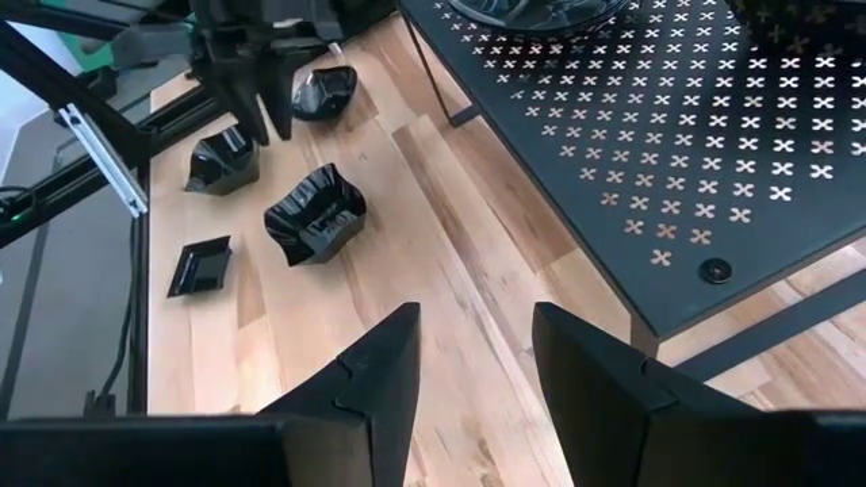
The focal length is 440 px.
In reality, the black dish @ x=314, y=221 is 87 mm wide.
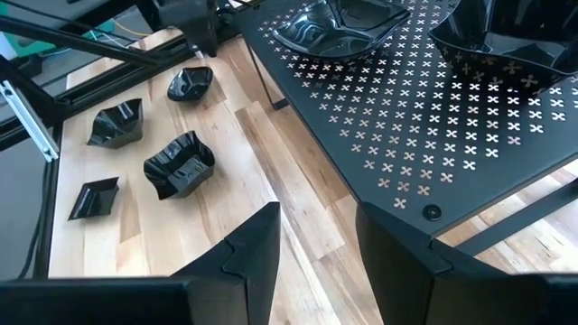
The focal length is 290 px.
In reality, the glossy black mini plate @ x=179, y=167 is 88 mm wide.
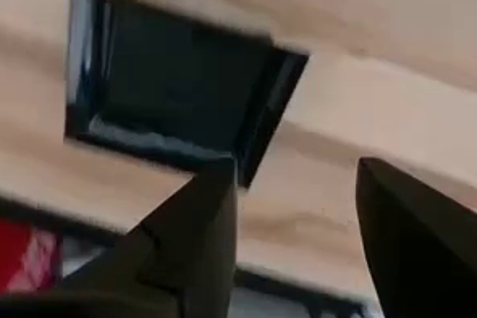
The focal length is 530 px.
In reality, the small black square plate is 66 mm wide.
